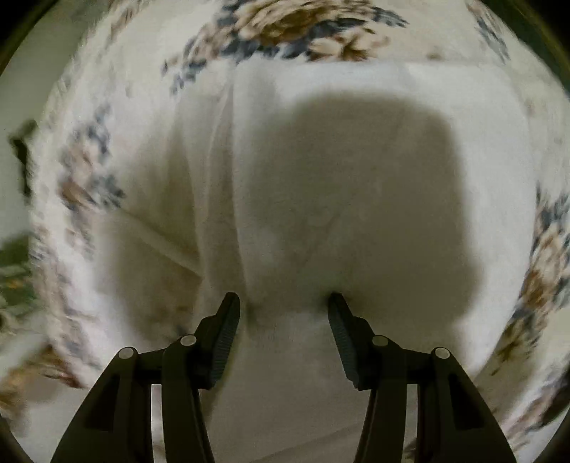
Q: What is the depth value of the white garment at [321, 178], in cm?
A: Roughly 11.6 cm.
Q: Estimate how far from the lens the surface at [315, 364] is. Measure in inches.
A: Somewhere near 4.9 in.
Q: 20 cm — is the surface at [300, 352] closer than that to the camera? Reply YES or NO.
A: YES.
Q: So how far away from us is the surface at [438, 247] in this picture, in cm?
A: The surface at [438, 247] sits about 10.8 cm away.
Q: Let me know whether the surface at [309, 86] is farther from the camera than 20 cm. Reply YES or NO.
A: NO.
